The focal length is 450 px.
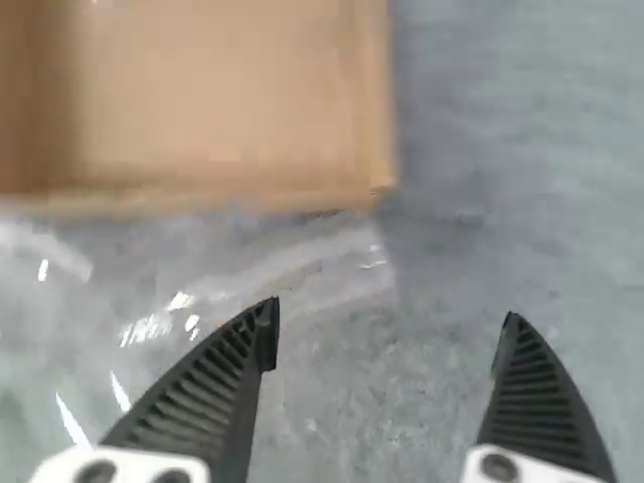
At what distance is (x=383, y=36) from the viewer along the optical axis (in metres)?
0.240

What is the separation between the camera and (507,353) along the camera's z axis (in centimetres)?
10.7

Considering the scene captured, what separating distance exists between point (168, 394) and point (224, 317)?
125 millimetres

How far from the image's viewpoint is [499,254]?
0.759 feet

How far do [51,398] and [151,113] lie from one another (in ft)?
0.465

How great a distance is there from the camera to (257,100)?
230 mm

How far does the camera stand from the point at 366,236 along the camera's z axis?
0.742ft

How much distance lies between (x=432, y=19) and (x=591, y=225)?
0.452ft

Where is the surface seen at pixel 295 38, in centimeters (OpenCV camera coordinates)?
(-1.8, -10.5, 23.6)

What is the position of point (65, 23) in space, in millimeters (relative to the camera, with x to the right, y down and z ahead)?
(-134, -111, 230)

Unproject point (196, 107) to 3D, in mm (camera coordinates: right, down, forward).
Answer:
(-67, -68, 228)

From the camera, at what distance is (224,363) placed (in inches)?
4.06

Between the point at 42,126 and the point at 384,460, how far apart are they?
231mm

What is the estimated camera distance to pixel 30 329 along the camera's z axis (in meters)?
0.208

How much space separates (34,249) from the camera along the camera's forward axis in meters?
0.212

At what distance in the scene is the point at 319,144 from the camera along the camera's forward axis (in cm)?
22.9

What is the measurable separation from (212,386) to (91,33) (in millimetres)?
215

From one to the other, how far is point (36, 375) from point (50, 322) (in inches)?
0.96
